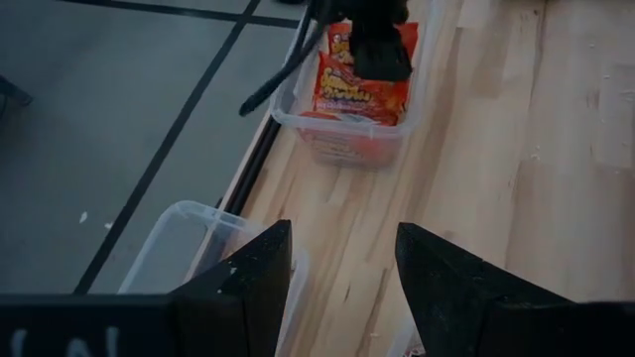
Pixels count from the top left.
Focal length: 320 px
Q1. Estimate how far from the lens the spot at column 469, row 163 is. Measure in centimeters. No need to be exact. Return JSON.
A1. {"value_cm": 49}

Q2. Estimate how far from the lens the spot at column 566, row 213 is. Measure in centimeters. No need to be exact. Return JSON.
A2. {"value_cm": 43}

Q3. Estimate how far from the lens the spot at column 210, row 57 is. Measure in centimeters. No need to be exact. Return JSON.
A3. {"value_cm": 195}

